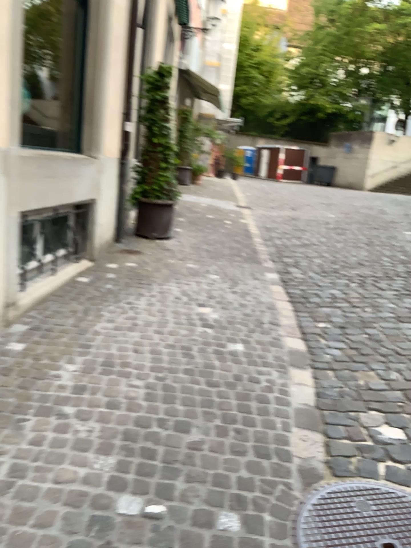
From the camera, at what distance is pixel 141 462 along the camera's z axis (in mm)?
2031

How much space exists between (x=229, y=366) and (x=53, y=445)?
124 centimetres

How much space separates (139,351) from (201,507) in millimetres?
1317

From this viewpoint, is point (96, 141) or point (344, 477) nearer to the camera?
point (344, 477)

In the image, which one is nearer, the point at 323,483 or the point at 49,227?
the point at 323,483

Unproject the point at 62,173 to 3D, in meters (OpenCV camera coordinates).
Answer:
(-1.14, -0.78, 3.64)

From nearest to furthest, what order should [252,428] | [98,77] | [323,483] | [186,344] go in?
1. [323,483]
2. [252,428]
3. [186,344]
4. [98,77]

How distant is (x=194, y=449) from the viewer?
2160 millimetres

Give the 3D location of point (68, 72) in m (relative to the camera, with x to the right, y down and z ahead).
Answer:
(-1.33, -1.93, 4.44)

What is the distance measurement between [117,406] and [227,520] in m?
0.86

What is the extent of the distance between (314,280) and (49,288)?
2.73 metres

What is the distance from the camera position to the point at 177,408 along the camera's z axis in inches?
96.7

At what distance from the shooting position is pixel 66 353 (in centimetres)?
285

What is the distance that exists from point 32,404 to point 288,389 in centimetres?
145

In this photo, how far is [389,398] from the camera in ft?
8.98

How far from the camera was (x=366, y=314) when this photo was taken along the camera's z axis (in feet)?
13.2

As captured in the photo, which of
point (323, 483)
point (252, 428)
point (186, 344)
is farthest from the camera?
point (186, 344)

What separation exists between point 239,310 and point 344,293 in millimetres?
1279

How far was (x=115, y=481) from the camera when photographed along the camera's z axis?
191 cm

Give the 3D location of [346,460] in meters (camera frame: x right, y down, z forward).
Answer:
(0.68, 0.91, 2.22)

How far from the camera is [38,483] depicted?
1.85 metres

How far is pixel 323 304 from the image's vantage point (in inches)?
168
